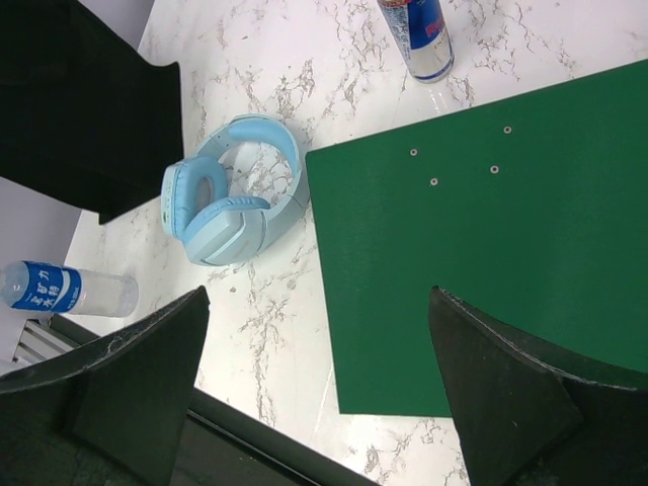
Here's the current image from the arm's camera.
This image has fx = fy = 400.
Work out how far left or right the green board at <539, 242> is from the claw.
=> right 18.7 centimeters
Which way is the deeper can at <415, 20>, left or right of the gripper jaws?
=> right
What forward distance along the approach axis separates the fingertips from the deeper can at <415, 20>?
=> ~32.4 centimeters
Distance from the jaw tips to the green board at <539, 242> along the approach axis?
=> ~13.5 centimeters
